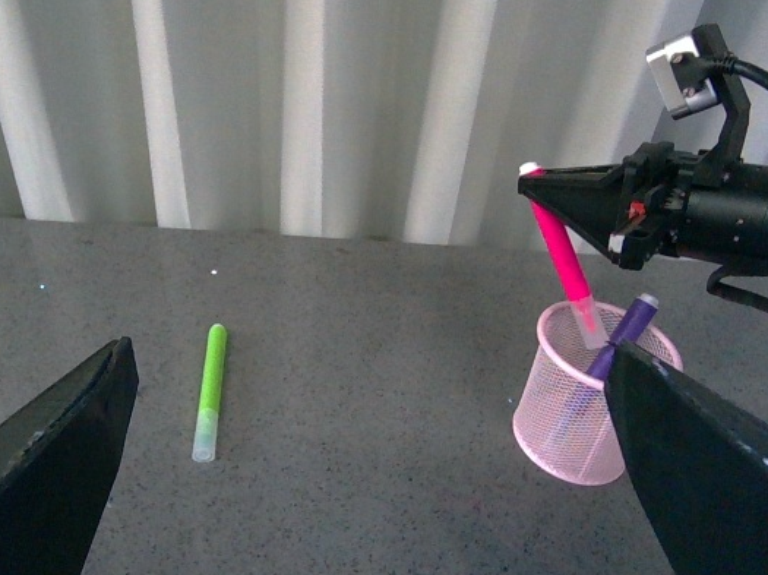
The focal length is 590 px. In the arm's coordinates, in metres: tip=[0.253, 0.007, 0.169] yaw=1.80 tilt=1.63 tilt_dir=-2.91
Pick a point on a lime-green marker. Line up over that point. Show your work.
Lime-green marker: pixel (211, 397)
Where the gripper would land: below the picture
Gap right in the picture ~ -0.080 m
Gap up in the picture ~ 0.264 m
Picture right, in the arm's axes = (cos(yaw), sin(yaw)) = (cos(1.80), sin(1.80)) = (-0.227, 0.974)
Picture up, in the arm's axes = (-sin(yaw), cos(yaw)) = (-0.974, -0.227)
Move = gap right * picture right + gap up * picture up = -0.080 * (-0.227, 0.974) + 0.264 * (-0.974, -0.227) = (-0.239, -0.138) m
Target = tip + move = (0.253, 0.007) + (-0.239, -0.138) = (0.014, -0.131) m
Distance to move = sqrt((-0.239)**2 + (-0.138)**2) = 0.276 m
Already lined up (within 0.02 m)? 0.276 >= 0.02, so no
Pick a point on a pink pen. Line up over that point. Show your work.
Pink pen: pixel (562, 250)
Where the gripper would land: below the picture
Gap right in the picture ~ 0.154 m
Gap up in the picture ~ 0.249 m
Picture right, in the arm's axes = (cos(yaw), sin(yaw)) = (cos(1.80), sin(1.80)) = (-0.227, 0.974)
Picture up, in the arm's axes = (-sin(yaw), cos(yaw)) = (-0.974, -0.227)
Move = gap right * picture right + gap up * picture up = 0.154 * (-0.227, 0.974) + 0.249 * (-0.974, -0.227) = (-0.277, 0.093) m
Target = tip + move = (0.253, 0.007) + (-0.277, 0.093) = (-0.024, 0.100) m
Distance to move = sqrt((-0.277)**2 + 0.093**2) = 0.292 m
Already lined up (within 0.02 m)? 0.292 >= 0.02, so no
